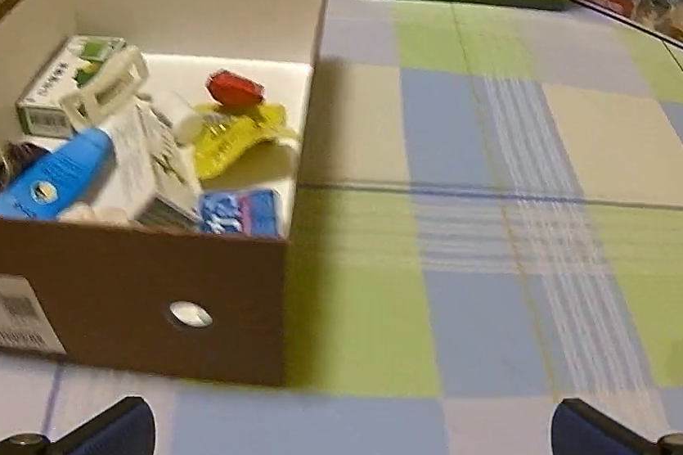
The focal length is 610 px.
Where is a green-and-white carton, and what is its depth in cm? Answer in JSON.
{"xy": [62, 84], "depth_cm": 42.5}
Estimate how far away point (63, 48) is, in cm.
46.3
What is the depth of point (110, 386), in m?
0.301
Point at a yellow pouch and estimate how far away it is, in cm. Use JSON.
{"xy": [230, 137], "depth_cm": 41.1}
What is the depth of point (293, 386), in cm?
31.7
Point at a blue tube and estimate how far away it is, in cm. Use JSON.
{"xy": [51, 178], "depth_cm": 36.5}
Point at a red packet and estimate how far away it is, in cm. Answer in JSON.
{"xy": [232, 87], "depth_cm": 44.5}
